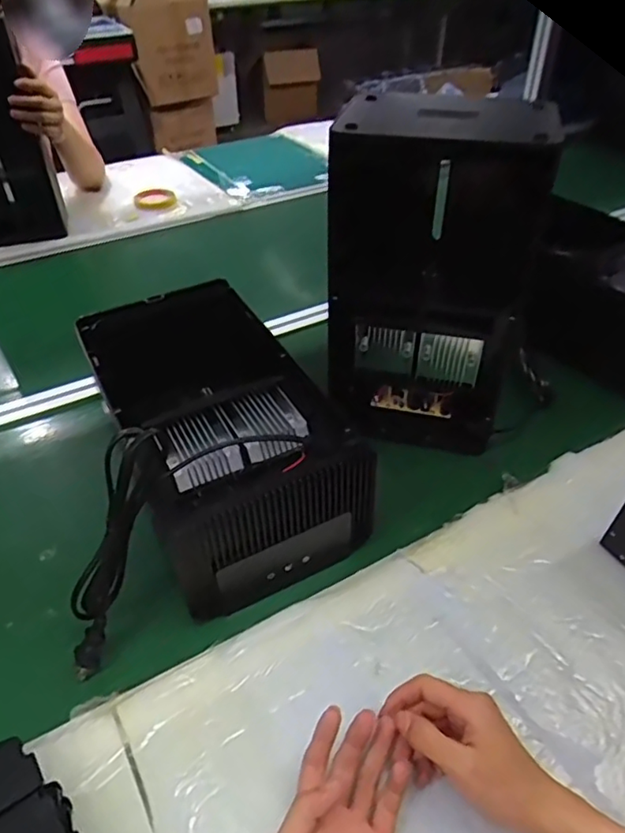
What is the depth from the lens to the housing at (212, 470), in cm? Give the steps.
Edges: (184, 288), (300, 580)
True size across the line of sight ≈ 33.5 cm
Apparent size = sqrt((300 - 184)^2 + (580 - 288)^2) = 314 px
Focal length ≈ 590 px
Distance = focal length * true size / apparent size = 590 * 33.5 / 314 = 62.9 cm
